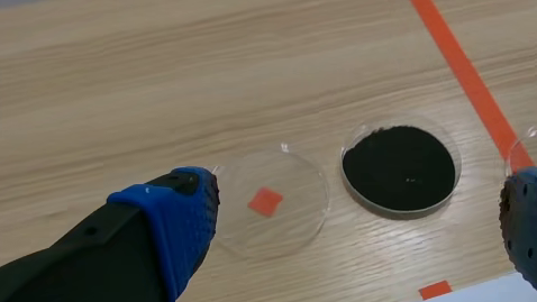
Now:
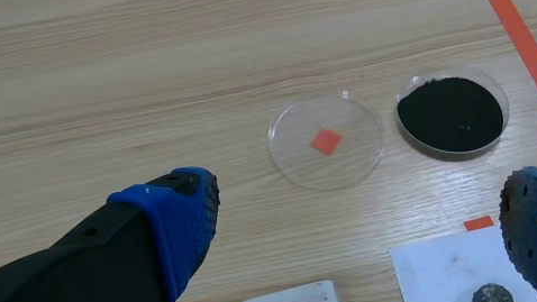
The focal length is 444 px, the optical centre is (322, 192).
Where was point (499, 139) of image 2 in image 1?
[452, 194]
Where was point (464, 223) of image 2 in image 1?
[419, 291]
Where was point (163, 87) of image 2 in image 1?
[83, 143]
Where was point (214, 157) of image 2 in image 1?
hidden
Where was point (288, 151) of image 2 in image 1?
[223, 214]
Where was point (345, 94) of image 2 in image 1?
[285, 148]
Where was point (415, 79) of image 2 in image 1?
[361, 128]
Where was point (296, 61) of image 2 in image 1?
[232, 111]
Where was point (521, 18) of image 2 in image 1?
[469, 60]
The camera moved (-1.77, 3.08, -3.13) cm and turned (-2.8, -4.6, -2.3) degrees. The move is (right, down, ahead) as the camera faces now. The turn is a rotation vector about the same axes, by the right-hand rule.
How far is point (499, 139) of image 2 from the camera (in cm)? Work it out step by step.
Match in image 1: (452, 194)
Lens distortion: small
With the camera's turn undone = (452, 194) rotated by (2.8, 4.6, 2.3) degrees = (492, 178)
Disparity in y = 178 - 139 = 39 px
Pixels from centre = 178 - 192 = -14 px
Depth = (focal length · move down - pixels from centre · move ahead) / disparity = (444 · 3.08 - (-14) · (-3.13)) / 39 = (1367.52 - 43.82) / 39 = 1323.7 / 39 = 33.9 cm
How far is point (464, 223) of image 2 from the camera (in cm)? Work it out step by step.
Match in image 1: (419, 291)
Lens distortion: small
With the camera's turn undone = (419, 291) rotated by (2.8, 4.6, 2.3) degrees = (452, 275)
Disparity in y = 275 - 223 = 52 px
Pixels from centre = 275 - 192 = 83 px
Depth = (focal length · move down - pixels from centre · move ahead) / disparity = (444 · 3.08 - 83 · (-3.13)) / 52 = (1367.52 - (-259.79)) / 52 = 1627.31 / 52 = 31.3 cm
